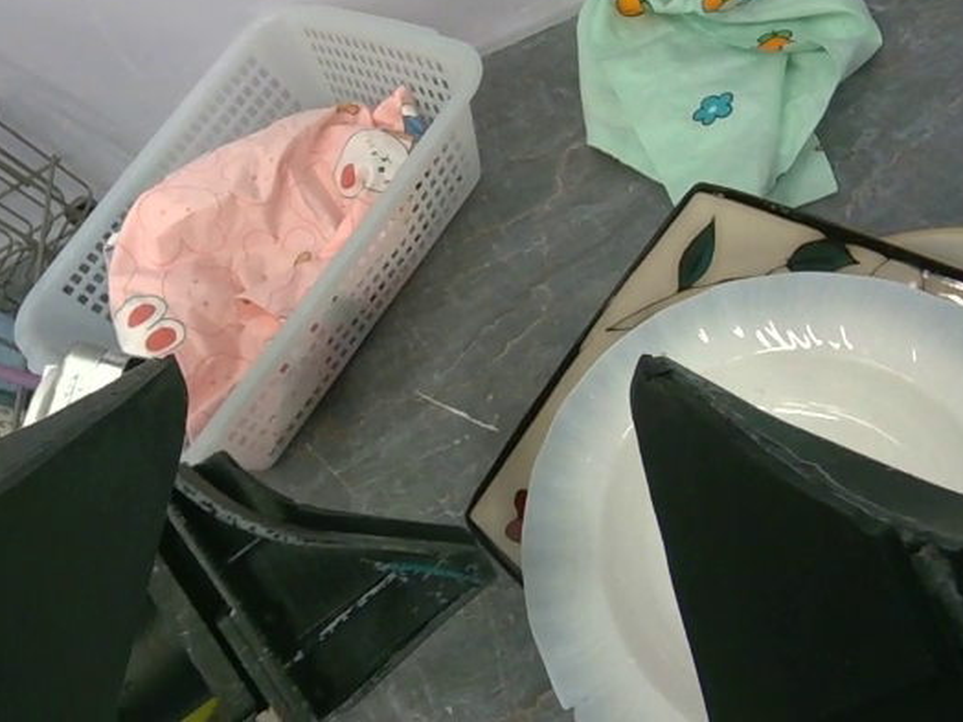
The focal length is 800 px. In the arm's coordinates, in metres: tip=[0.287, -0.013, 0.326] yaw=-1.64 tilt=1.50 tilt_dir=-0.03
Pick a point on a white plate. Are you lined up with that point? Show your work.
White plate: at (849, 353)
Where the gripper would land, going straight down: (713, 649)
Offset right in the image ~ 0.089 m
Offset up in the image ~ 0.079 m
Image right, in the arm's axes = (cos(yaw), sin(yaw)) = (cos(-1.64), sin(-1.64)) = (-0.069, -0.998)
Image up, in the arm's axes = (-sin(yaw), cos(yaw)) = (0.998, -0.069)
Move = offset right * image right + offset up * image up = 0.089 * (-0.069, -0.998) + 0.079 * (0.998, -0.069) = (0.073, -0.094) m
Goal = tip + move = (0.287, -0.013) + (0.073, -0.094) = (0.360, -0.107) m
Distance to move = sqrt(0.073**2 + (-0.094)**2) = 0.119 m
Lined up (within 0.02 m)? 0.119 >= 0.02, so no
